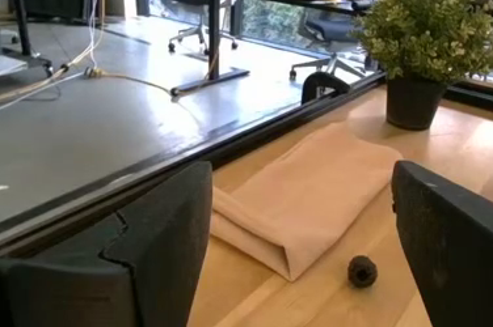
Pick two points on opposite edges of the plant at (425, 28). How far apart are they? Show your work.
Physical span ~ 16.5 cm
Opposite edges: (357, 36), (491, 22)
Apparent span = sqrt((491 - 357)**2 + (36 - 22)**2) = 135 px
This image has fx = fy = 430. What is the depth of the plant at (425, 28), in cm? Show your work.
Depth = focal length * physical span / apparent span = 430 * 16.5 / 135 = 52.6 cm
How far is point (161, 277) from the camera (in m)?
0.071
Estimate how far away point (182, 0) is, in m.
3.388
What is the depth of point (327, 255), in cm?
35.4
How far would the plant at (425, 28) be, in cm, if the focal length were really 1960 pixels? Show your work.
Depth = focal length * physical span / apparent span = 1960 * 16.5 / 135 = 239.6 cm
